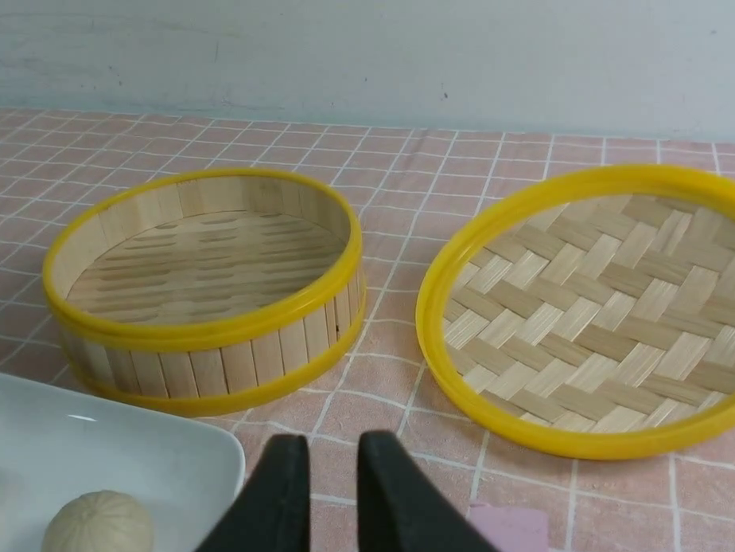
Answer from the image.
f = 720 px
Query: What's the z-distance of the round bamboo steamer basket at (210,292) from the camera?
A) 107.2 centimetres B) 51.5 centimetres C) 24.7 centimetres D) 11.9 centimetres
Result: B
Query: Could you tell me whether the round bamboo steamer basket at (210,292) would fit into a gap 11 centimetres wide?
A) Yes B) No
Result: B
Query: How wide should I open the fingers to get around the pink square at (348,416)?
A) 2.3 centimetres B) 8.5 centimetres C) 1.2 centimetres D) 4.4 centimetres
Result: D
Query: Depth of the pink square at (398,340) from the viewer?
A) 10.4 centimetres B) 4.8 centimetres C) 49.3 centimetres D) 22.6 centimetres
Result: C
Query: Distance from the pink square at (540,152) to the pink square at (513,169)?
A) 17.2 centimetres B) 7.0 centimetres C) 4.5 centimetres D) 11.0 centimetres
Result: C
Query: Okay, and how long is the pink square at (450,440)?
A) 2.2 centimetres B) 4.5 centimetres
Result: B
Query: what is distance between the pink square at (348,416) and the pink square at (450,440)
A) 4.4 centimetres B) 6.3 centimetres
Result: B
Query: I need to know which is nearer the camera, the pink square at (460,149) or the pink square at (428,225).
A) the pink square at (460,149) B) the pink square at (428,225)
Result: B
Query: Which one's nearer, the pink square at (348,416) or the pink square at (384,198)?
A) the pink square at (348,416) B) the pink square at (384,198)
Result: A
